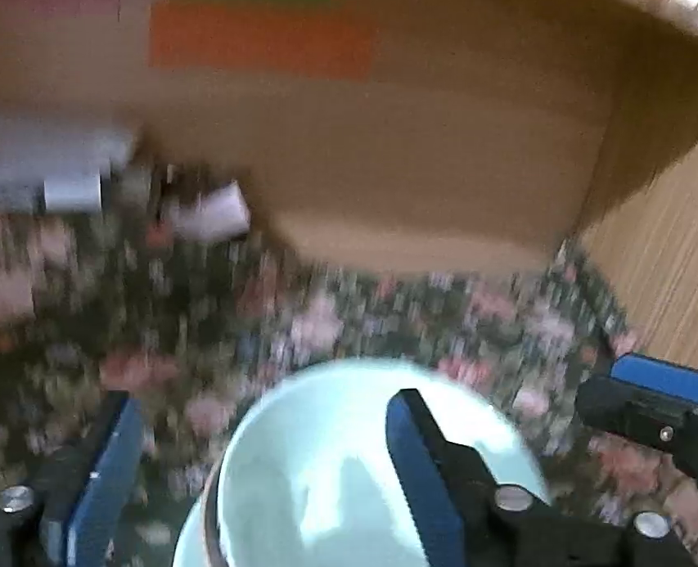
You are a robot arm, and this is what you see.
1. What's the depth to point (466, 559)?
Looks like 0.067 meters.
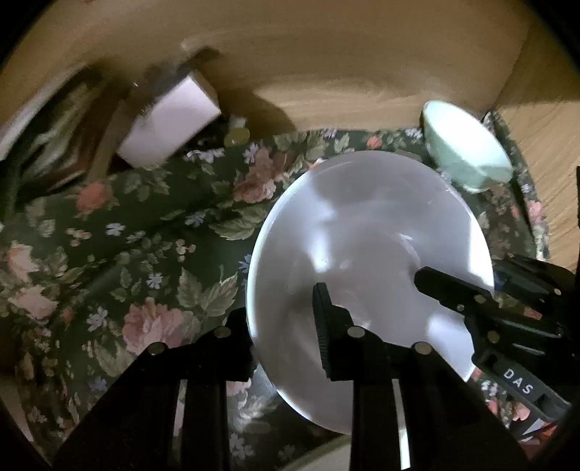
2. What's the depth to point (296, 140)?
Looks like 0.181 meters.
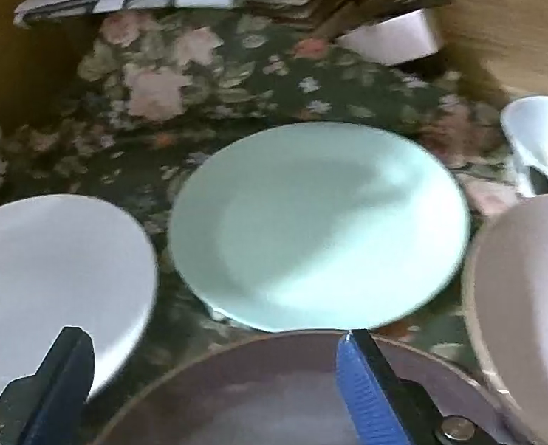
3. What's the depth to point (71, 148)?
Looks like 0.379 meters.
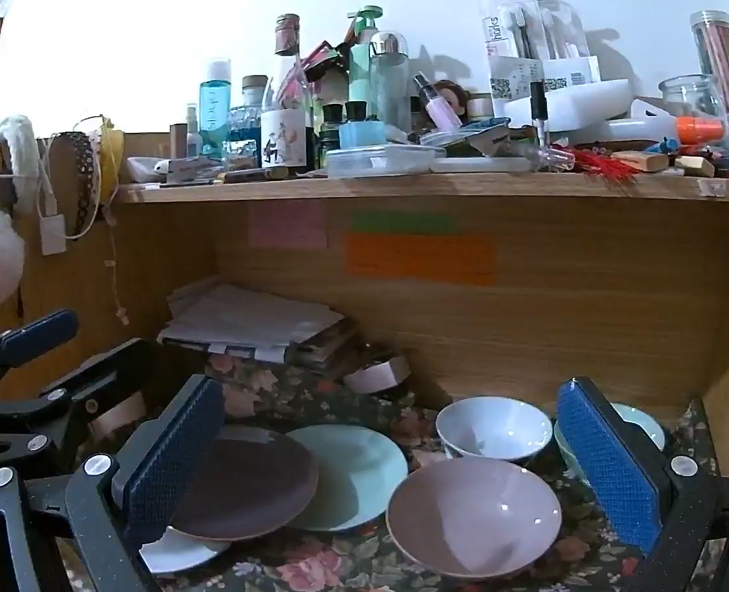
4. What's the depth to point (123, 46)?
Looks like 0.697 meters.
